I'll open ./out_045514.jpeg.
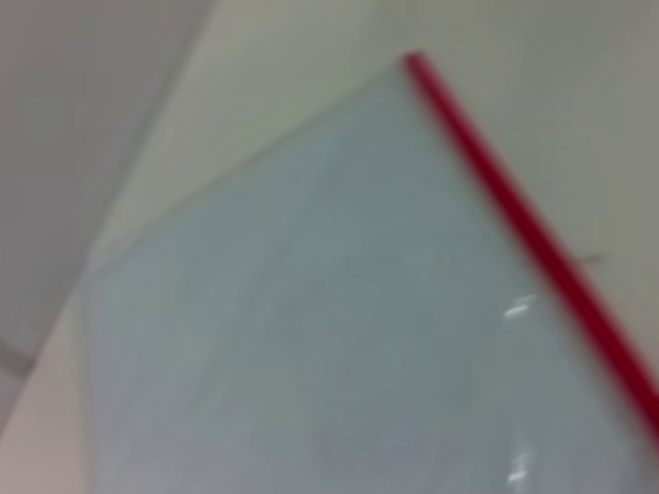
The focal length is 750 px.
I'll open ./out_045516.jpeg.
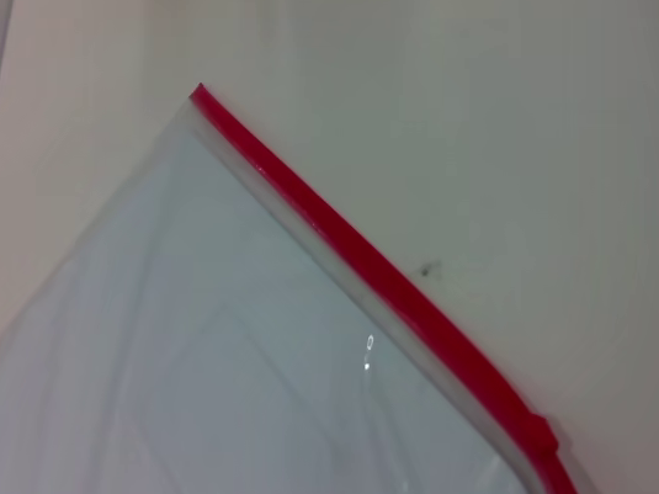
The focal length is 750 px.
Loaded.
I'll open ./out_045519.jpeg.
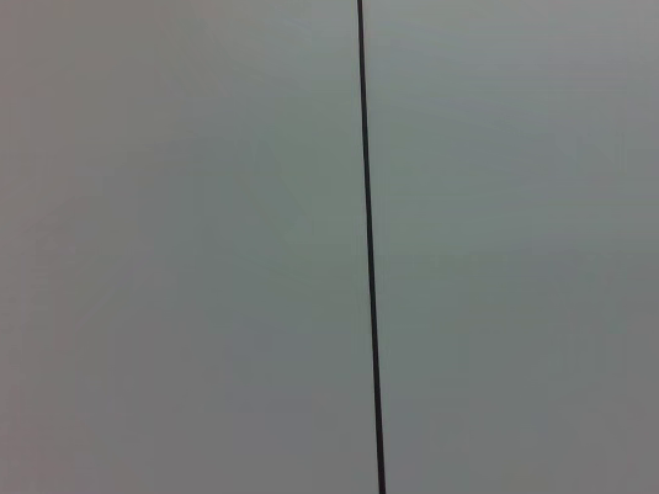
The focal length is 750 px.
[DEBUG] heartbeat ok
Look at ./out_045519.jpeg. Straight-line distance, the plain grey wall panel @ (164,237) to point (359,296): 14cm.
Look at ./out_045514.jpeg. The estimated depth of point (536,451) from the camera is 24cm.
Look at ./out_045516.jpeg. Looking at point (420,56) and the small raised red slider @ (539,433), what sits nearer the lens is the small raised red slider @ (539,433).
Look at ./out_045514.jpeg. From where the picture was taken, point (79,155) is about 43cm away.
